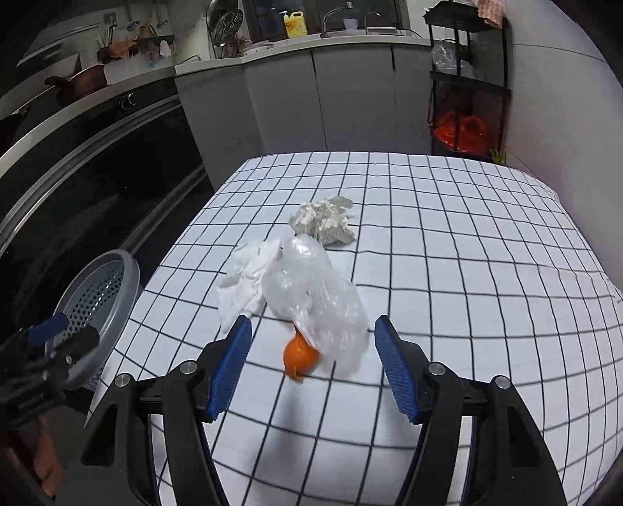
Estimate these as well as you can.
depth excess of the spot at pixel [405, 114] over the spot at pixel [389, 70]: 5.4 inches
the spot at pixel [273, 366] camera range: 7.2 inches
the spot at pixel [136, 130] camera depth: 17.7 inches
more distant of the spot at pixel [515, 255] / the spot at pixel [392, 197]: The spot at pixel [392, 197]
